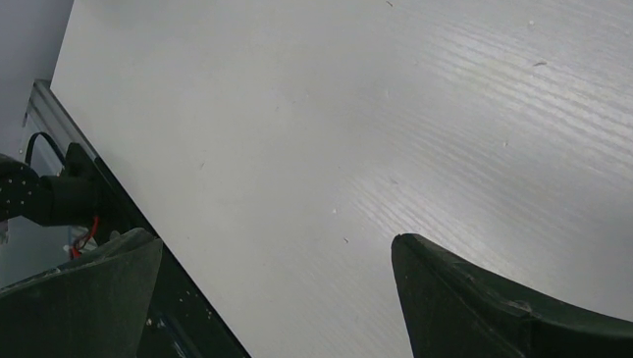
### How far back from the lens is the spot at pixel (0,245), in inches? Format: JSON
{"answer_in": 30.3}

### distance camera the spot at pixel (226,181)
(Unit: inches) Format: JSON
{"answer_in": 15.5}

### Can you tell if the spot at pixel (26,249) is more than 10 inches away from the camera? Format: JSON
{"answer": true}

